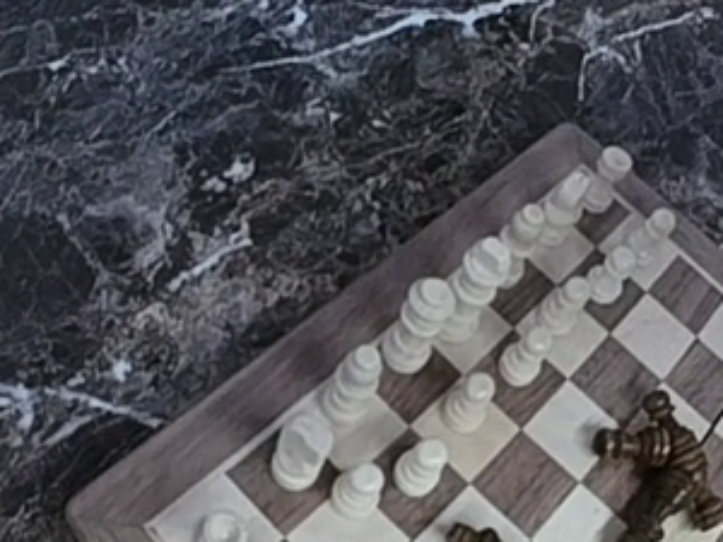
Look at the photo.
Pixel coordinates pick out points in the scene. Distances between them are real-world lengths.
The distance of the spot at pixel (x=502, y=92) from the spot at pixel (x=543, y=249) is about 117 millimeters.
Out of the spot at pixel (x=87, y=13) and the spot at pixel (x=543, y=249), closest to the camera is the spot at pixel (x=543, y=249).
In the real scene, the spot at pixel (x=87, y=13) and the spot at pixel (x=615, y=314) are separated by 299 millimeters, point to point.
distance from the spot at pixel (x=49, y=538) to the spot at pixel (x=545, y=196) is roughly 238 millimeters
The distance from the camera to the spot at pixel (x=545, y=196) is 341 millimeters.
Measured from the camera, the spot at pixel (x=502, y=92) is 427 millimeters away.
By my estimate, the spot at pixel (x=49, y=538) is 272 millimeters from the camera.
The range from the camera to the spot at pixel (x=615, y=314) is 336 millimeters.
